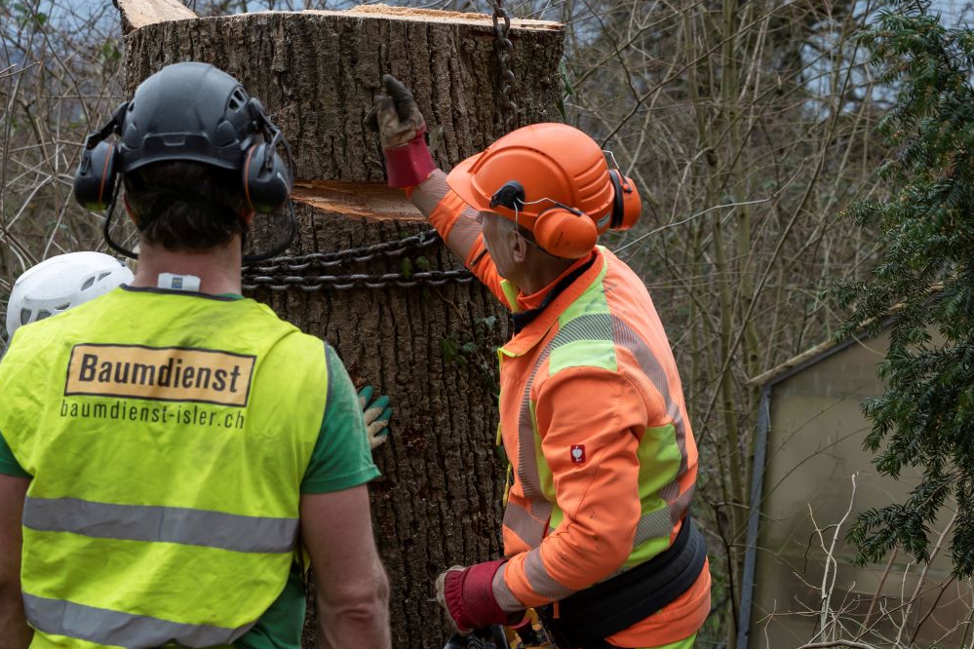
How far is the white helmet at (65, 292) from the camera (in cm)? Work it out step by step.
Edges: (5, 327), (130, 269)
Actual size: about 35.1 cm
Size in pixels = sqrt((130 - 5)^2 + (327 - 269)^2) = 138 px
Focal length: about 1320 px
Distance = focal length * actual size / size in pixels = 1320 * 35.1 / 138 = 335.7 cm
